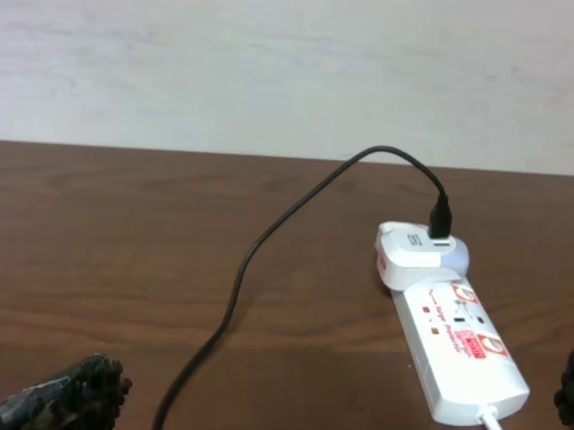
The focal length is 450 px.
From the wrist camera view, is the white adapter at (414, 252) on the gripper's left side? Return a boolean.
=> False
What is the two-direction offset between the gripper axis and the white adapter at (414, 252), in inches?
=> It's 2.5 inches to the right and 3.4 inches down.
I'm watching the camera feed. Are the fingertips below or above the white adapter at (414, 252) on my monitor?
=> The fingertips appear below the white adapter at (414, 252) in the photo.
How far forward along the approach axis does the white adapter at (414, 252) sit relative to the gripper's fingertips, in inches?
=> 9.2 inches in the pointing direction.
